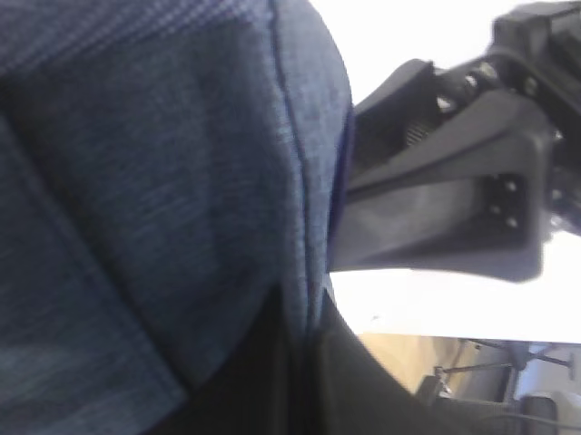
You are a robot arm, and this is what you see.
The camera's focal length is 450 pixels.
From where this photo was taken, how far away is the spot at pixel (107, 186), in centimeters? 10.4 centimeters
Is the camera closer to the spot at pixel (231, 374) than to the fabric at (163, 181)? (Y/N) Y
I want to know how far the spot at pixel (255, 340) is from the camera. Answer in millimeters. 89 millimeters
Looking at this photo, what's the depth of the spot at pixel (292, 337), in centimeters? 9.4 centimeters
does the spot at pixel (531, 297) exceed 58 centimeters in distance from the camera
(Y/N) Y
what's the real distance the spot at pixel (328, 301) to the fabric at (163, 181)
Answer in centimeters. 4.8 centimeters
